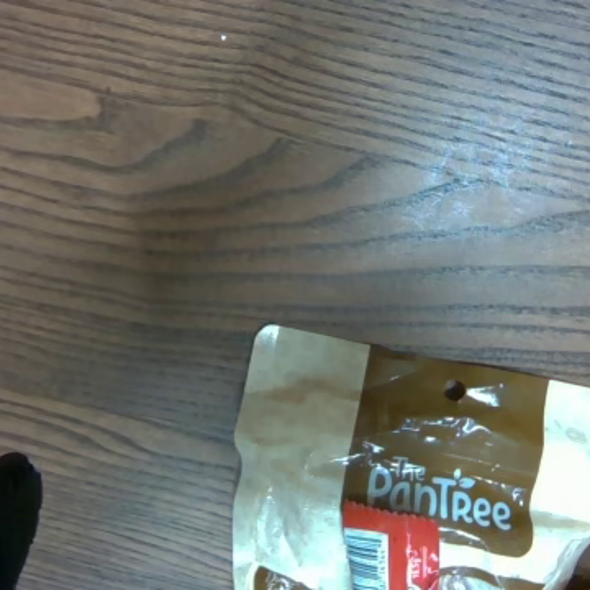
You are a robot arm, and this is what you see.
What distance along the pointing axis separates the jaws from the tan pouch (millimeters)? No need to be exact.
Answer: 80
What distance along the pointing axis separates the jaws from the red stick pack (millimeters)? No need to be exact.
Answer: 56
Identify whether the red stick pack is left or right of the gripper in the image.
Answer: right
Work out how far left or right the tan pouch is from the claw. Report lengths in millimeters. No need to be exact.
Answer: right: 59
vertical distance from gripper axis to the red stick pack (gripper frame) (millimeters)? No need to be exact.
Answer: down: 83
